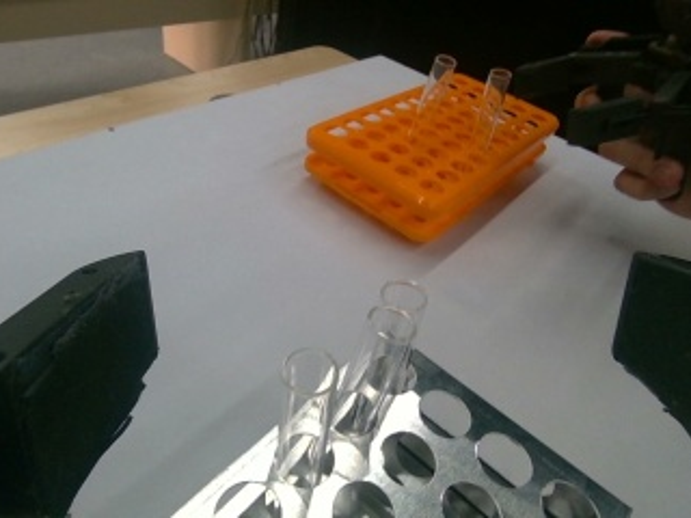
[INFO] depth reading for the point at (132, 452): 20.6 centimeters
[INFO] real distance the point at (506, 497) to the point at (355, 439): 5.0 centimeters
[INFO] direct distance the metal rack at (493, 458)–the point at (212, 409): 13.6 centimeters
[INFO] true distance the point at (132, 452) to the point at (57, 143): 27.9 centimeters
[INFO] measured depth of the metal rack at (493, 458): 15.7 centimeters
